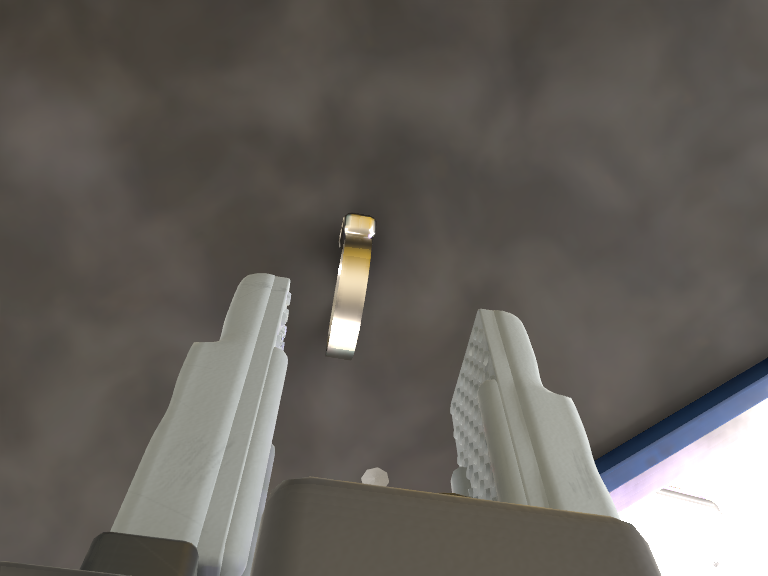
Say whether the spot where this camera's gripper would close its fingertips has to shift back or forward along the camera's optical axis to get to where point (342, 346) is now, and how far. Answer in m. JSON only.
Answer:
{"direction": "forward", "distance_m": 0.063}

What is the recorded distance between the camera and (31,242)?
0.246 metres

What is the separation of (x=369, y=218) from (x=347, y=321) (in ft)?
0.136

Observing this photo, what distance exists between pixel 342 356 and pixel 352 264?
32mm

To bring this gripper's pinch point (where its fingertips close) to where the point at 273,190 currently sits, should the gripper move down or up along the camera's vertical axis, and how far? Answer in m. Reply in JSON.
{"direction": "up", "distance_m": 0.048}

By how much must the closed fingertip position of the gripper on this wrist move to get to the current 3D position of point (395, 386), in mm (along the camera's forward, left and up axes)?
(102, -6, -24)

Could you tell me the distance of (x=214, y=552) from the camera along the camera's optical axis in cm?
8.5

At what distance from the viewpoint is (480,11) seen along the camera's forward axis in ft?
0.833

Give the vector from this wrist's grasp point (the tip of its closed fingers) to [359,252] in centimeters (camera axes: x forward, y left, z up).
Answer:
(6.3, 0.6, 2.4)

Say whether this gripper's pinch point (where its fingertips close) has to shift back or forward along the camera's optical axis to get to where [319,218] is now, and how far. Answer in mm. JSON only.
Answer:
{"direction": "forward", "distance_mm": 96}

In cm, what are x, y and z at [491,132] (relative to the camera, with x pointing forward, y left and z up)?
(25.7, -4.0, 5.8)

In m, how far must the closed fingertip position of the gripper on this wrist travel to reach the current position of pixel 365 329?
0.100

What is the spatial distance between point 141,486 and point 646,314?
0.220 meters

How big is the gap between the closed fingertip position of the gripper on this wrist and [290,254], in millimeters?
104

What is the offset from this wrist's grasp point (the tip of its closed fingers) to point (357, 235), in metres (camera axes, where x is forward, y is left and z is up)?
(0.079, 0.007, 0.031)

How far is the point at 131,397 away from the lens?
25.2 centimetres

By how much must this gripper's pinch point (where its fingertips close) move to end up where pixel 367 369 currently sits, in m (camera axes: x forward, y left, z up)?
(0.100, 0.004, -0.018)

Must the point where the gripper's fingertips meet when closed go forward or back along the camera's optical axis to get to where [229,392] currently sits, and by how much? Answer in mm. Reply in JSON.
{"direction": "back", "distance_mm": 48}

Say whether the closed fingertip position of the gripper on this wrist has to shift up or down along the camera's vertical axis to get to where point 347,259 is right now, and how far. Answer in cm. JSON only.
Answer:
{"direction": "up", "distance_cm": 2.2}

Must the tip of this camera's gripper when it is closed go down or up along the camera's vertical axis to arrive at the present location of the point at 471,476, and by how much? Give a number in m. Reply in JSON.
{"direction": "down", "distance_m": 0.024}
